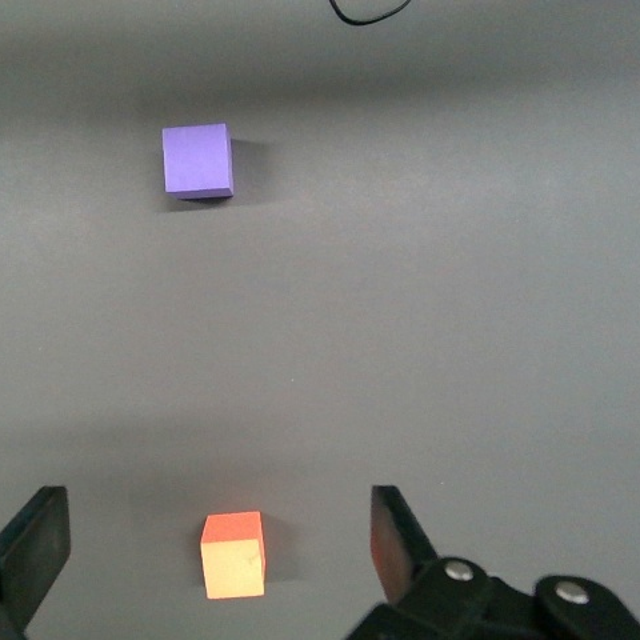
### Does the orange block at x=232, y=555 measure less than 80 mm from side to side? Yes or no?
Yes.

### Please tell me the depth of the purple block at x=198, y=160 as seen from the camera.
About 488 mm.

### Could you estimate how far the orange block at x=232, y=555 is from the camera?
About 529 mm.

